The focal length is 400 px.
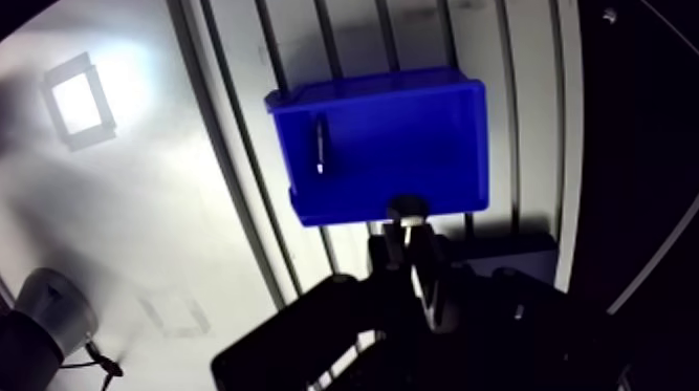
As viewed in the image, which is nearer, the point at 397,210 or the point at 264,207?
the point at 397,210

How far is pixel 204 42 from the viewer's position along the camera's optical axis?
1.086 ft

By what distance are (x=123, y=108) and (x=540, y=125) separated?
406mm

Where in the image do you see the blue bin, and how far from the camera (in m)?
[396,134], 0.357 m

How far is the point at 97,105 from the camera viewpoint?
13.87 inches

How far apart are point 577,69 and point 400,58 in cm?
16.6

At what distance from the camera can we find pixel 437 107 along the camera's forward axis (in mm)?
341

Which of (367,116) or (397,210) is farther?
(367,116)

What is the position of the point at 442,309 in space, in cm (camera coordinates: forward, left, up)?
(13.6, -3.3, -4.0)

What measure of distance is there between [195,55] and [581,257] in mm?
1729

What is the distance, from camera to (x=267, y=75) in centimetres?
34.4

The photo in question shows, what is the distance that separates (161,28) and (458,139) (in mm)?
287

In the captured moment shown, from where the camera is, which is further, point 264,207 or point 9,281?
point 9,281

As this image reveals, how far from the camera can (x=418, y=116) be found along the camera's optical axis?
347 millimetres

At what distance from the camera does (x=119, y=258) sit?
1.487 feet

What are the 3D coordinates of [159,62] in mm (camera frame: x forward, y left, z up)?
(328, 174, 124)

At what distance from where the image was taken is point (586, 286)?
64.13 inches

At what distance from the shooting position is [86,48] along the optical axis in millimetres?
323
